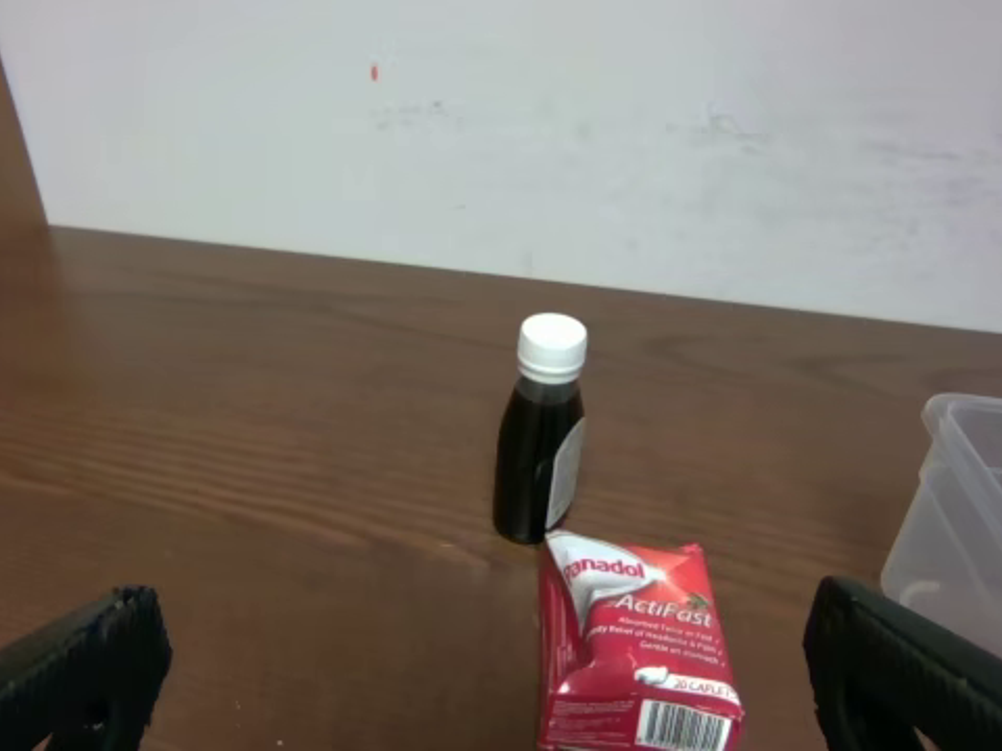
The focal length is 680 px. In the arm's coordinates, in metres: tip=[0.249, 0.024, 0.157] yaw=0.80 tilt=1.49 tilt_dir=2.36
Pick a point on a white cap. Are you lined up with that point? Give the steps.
White cap: pixel (552, 345)
Where the gripper would land if it went straight down: below the picture
Offset right in the picture ≈ 0.040 m
Offset up in the picture ≈ 0.193 m
Picture right, in the arm's axes = (cos(yaw), sin(yaw)) = (cos(0.80), sin(0.80)) = (0.697, 0.717)
Picture up, in the arm's axes = (-sin(yaw), cos(yaw)) = (-0.717, 0.697)
Move = offset right × picture right + offset up × picture up = 0.040 × (0.697, 0.717) + 0.193 × (-0.717, 0.697) = (-0.111, 0.163) m
Target = tip + move = (0.249, 0.024) + (-0.111, 0.163) = (0.138, 0.187) m
Length of the move = √((-0.111)² + 0.163²) = 0.197 m
Lined up (within 0.02 m)? 0.197 ≥ 0.02, so no
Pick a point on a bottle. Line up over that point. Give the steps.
Bottle: pixel (541, 430)
Where the gripper would land if it went straight down: below the picture
Offset right in the picture ≈ 0.040 m
Offset up in the picture ≈ 0.189 m
Picture right, in the arm's axes = (cos(yaw), sin(yaw)) = (cos(0.80), sin(0.80)) = (0.697, 0.717)
Picture up, in the arm's axes = (-sin(yaw), cos(yaw)) = (-0.717, 0.697)
Move = offset right × picture right + offset up × picture up = 0.040 × (0.697, 0.717) + 0.189 × (-0.717, 0.697) = (-0.108, 0.160) m
Target = tip + move = (0.249, 0.024) + (-0.108, 0.160) = (0.141, 0.184) m
Length of the move = √((-0.108)² + 0.160²) = 0.193 m
Lined up to begin with (within 0.02 m)? 0.193 ≥ 0.02, so no
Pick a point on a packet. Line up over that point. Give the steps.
Packet: pixel (635, 664)
Where the gripper would land if it went straight down: below the picture
Offset right in the picture ≈ 0.067 m
Offset up in the picture ≈ 0.089 m
Picture right, in the arm's axes = (cos(yaw), sin(yaw)) = (cos(0.80), sin(0.80)) = (0.697, 0.717)
Picture up, in the arm's axes = (-sin(yaw), cos(yaw)) = (-0.717, 0.697)
Move = offset right × picture right + offset up × picture up = 0.067 × (0.697, 0.717) + 0.089 × (-0.717, 0.697) = (-0.017, 0.110) m
Target = tip + move = (0.249, 0.024) + (-0.017, 0.110) = (0.232, 0.134) m
Length of the move = √((-0.017)² + 0.110²) = 0.111 m
Lined up to begin with (within 0.02 m)? 0.111 ≥ 0.02, so no
